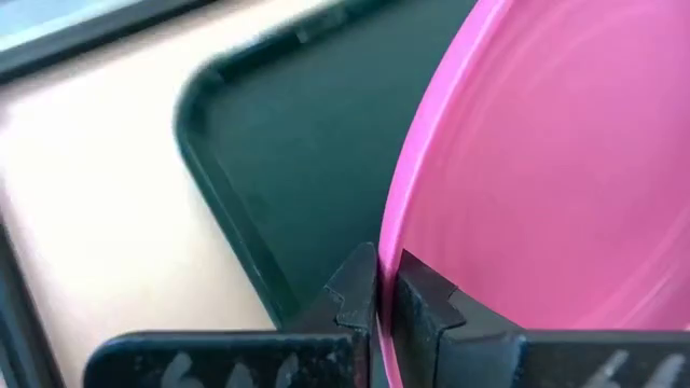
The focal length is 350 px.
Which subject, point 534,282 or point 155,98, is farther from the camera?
point 155,98

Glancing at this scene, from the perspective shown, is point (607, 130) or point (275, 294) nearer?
point (607, 130)

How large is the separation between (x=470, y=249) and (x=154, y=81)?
33.6 cm

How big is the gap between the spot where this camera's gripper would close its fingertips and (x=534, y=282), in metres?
0.07

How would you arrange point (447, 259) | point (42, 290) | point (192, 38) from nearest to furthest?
point (447, 259) → point (42, 290) → point (192, 38)

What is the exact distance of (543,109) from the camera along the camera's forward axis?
113 millimetres

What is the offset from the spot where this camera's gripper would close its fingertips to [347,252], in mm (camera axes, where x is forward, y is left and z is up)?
(201, 10, -29)

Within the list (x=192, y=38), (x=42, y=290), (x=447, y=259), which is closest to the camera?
(x=447, y=259)

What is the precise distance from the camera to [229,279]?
11.80 inches

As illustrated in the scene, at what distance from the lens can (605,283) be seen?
155 mm

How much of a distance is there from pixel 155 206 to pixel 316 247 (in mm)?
145

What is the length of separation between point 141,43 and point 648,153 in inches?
15.88

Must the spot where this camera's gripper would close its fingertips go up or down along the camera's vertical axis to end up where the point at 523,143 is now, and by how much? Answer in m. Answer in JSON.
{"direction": "up", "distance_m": 0.037}

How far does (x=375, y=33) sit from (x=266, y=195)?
210 mm

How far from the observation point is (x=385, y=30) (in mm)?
376

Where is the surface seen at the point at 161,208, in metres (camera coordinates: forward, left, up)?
(0.305, 0.164, -0.009)

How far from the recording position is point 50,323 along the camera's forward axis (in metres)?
0.27

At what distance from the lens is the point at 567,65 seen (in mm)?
110

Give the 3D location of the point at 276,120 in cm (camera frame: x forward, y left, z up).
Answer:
(33.4, 6.8, 7.4)

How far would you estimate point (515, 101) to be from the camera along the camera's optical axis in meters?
0.11

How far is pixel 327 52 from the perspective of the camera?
35.9 cm

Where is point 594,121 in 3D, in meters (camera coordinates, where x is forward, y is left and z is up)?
(0.122, -0.087, 0.027)

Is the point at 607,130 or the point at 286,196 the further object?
the point at 286,196

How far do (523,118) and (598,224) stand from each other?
6.4 centimetres

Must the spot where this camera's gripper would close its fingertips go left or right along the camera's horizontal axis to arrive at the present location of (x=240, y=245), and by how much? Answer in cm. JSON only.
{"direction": "left", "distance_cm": 10.2}

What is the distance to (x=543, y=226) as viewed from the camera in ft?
0.43

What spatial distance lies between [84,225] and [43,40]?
6.99 inches
